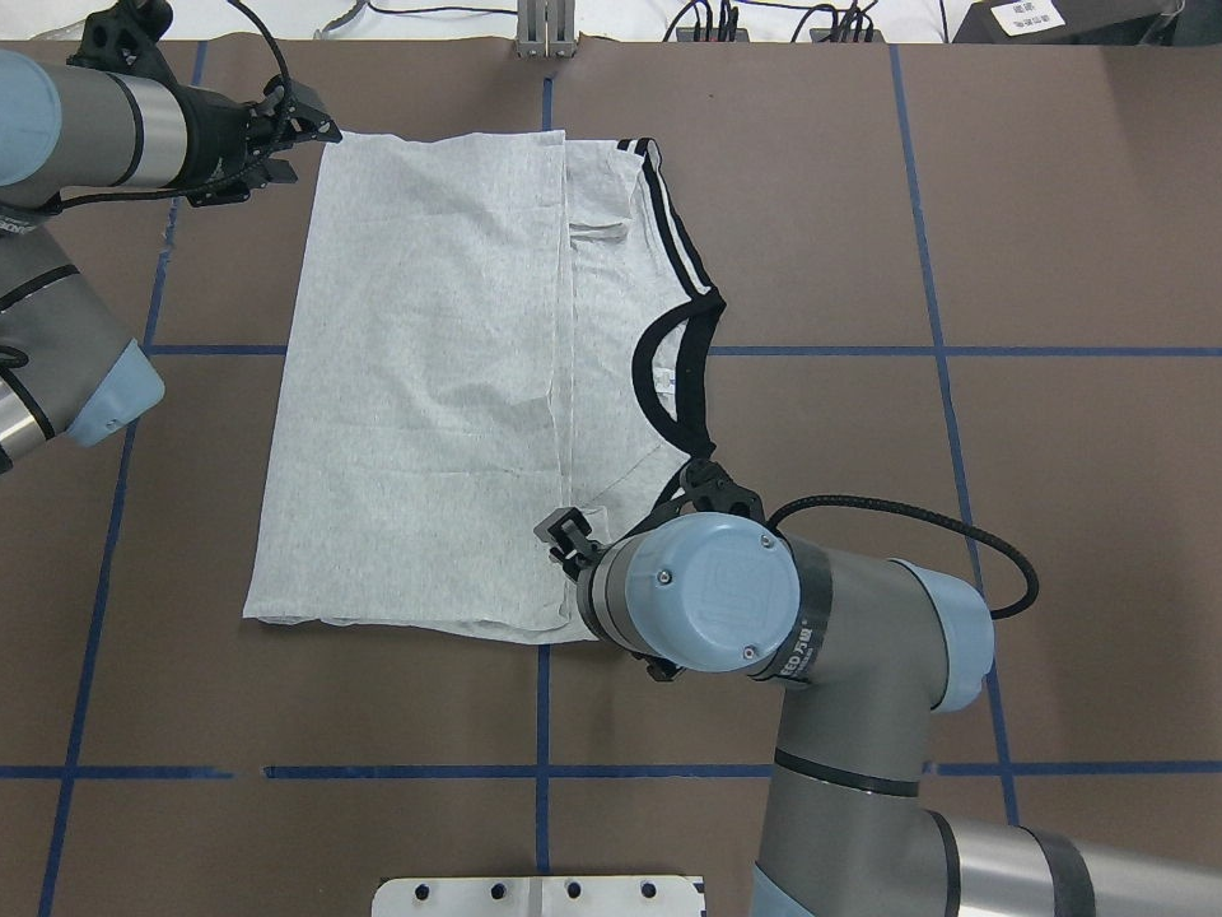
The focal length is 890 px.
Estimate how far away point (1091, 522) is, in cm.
84.1
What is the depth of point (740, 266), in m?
0.94
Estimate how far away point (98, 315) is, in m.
0.63
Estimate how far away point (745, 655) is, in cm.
41.8
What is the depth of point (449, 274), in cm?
92.5
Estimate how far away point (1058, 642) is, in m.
0.80
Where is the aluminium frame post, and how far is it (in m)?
(544, 28), 0.992 m
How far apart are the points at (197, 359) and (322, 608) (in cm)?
29.6
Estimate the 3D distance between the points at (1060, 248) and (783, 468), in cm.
40.1
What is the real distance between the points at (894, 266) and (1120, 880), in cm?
64.6
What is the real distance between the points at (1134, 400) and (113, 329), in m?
0.93
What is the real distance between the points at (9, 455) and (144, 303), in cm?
35.4
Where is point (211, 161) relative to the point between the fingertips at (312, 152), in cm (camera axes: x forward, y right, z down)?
-15.1, -3.1, 5.8
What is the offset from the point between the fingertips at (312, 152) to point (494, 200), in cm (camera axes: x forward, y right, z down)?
13.4, 15.4, 0.5
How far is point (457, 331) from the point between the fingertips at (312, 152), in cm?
21.3
